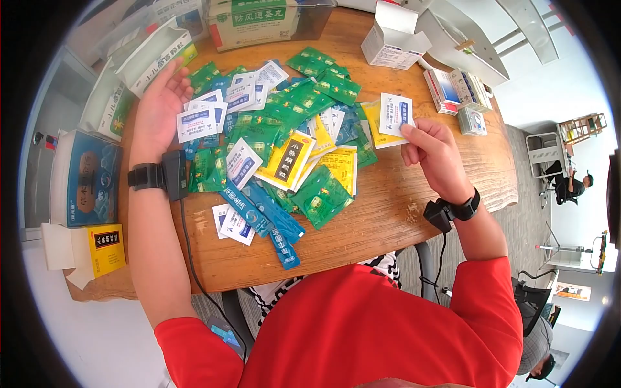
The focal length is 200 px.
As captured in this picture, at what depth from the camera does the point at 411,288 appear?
1.209 metres

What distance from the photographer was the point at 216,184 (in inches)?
10.18

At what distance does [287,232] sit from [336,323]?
16.7 centimetres

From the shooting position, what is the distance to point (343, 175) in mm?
282

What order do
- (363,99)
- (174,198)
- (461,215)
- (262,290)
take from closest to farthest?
(174,198)
(461,215)
(363,99)
(262,290)

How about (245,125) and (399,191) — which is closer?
(245,125)

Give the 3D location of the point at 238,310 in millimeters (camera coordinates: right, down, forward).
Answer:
(-199, 270, 401)

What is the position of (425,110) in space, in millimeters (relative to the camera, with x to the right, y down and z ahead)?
(236, -201, 368)

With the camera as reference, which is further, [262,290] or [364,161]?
[262,290]

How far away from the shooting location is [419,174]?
13.72 inches

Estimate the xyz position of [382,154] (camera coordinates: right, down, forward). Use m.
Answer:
(0.109, -0.079, 0.331)

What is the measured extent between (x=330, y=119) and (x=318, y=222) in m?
0.154

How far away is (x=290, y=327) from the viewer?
10.70 inches

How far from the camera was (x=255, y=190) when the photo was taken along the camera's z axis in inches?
10.65

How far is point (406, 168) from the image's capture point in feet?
1.130

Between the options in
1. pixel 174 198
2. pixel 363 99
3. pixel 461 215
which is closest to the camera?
pixel 174 198

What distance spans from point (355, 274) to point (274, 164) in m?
0.314

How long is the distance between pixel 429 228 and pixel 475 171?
24.4cm

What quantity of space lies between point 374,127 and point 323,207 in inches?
5.36

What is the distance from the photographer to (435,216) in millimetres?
273

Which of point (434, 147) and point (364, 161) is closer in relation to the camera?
point (434, 147)

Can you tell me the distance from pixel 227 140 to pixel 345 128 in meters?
0.180

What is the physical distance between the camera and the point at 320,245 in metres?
0.302
